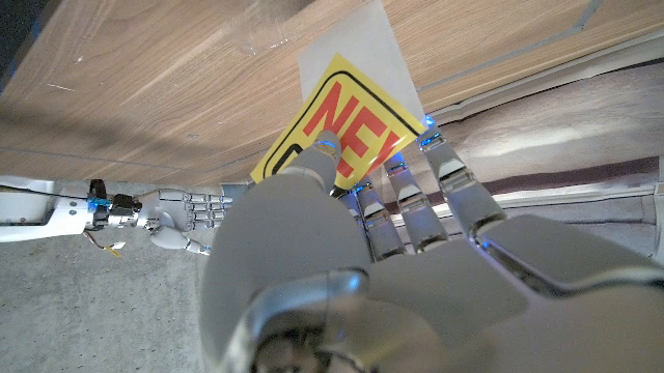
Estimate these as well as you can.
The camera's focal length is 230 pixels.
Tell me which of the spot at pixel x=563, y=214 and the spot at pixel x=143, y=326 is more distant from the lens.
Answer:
The spot at pixel x=143, y=326
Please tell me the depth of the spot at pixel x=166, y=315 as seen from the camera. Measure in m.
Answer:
0.869 meters
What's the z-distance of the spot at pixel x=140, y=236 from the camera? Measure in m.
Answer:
0.840 meters
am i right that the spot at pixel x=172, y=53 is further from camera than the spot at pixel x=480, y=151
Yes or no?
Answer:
No
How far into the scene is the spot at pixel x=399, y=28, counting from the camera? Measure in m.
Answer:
0.332 meters
